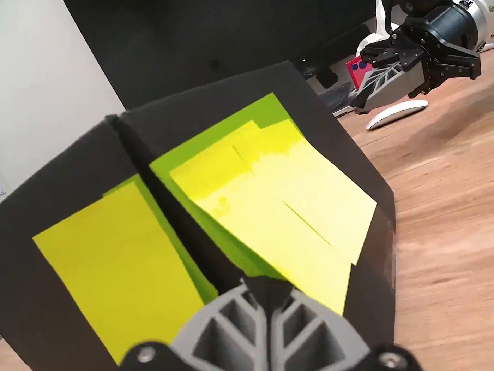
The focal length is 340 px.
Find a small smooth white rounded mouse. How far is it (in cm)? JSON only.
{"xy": [408, 107], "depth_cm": 56.1}
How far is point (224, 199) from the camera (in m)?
0.13
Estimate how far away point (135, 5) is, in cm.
125.9
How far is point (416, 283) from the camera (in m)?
0.20
